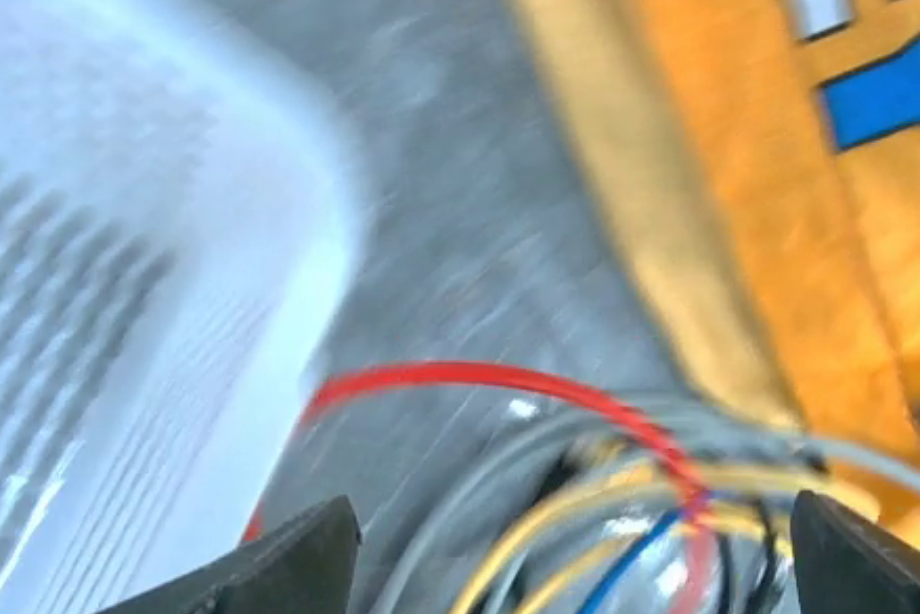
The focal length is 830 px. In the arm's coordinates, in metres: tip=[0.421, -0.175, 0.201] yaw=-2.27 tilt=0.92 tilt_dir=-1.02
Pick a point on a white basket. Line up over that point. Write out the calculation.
White basket: at (133, 212)
Going straight down, the gripper lands at: (392, 444)
Error right in the picture: about -0.089 m
Error up in the picture: about 0.082 m
Picture right, in the arm's axes = (cos(yaw), sin(yaw)) = (cos(-2.27), sin(-2.27)) = (-0.644, -0.765)
Picture up, in the arm's axes = (-sin(yaw), cos(yaw)) = (0.765, -0.644)
Move = error right * picture right + error up * picture up = -0.089 * (-0.644, -0.765) + 0.082 * (0.765, -0.644) = (0.120, 0.015) m
Target = tip + move = (0.421, -0.175) + (0.120, 0.015) = (0.541, -0.160) m
Distance to move = sqrt(0.120^2 + 0.015^2) = 0.121 m
Lined up already (within 0.02 m)? 0.121 >= 0.02, so no
